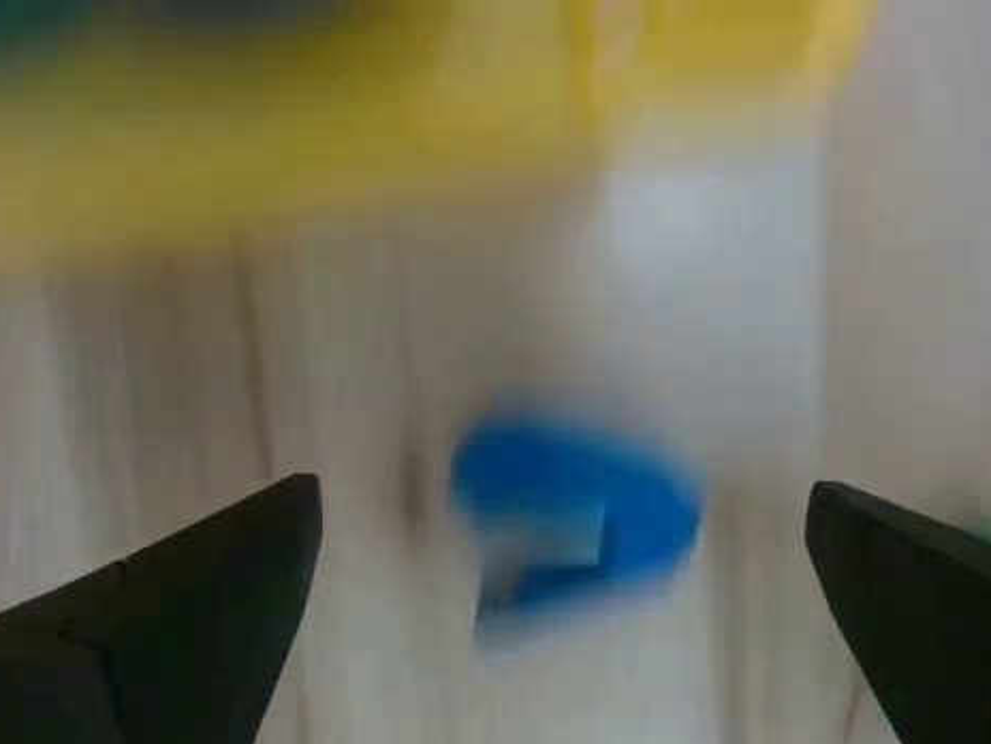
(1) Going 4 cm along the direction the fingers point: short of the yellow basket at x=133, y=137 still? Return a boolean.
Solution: false
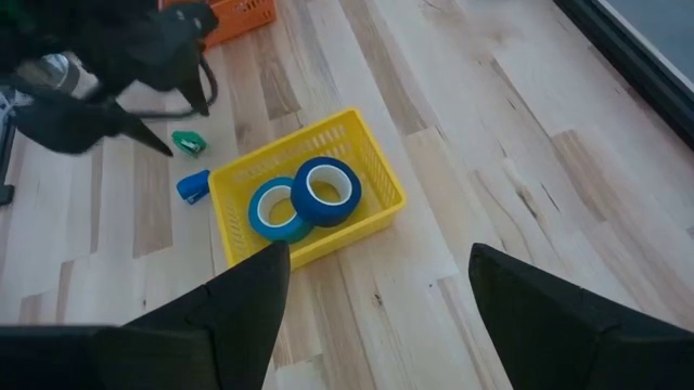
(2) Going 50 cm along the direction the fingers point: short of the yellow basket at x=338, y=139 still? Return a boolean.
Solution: false
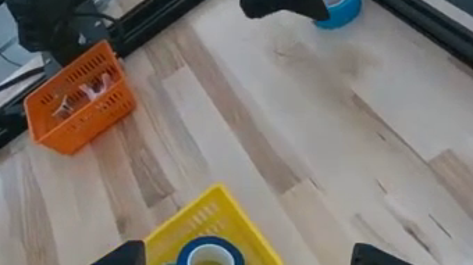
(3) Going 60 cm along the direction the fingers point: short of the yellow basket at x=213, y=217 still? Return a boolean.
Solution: false
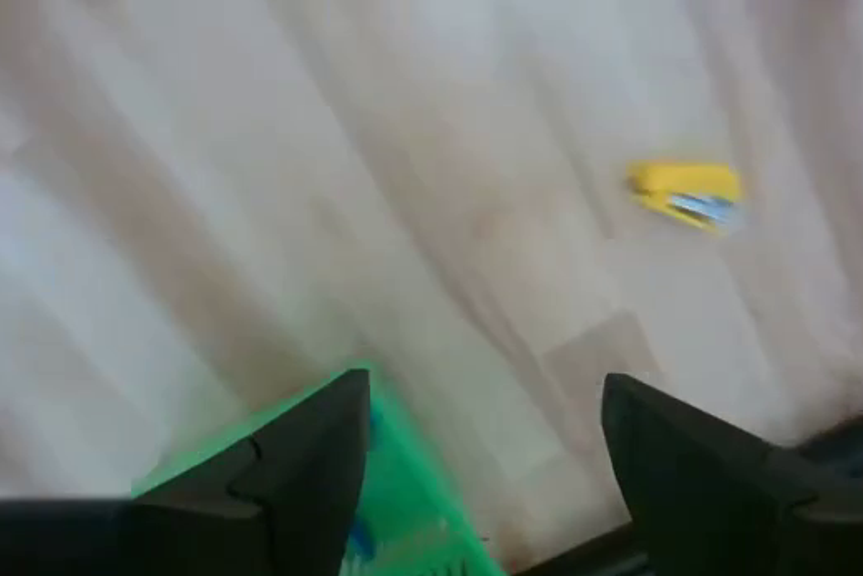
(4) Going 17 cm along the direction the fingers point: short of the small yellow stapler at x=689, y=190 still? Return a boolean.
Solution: false
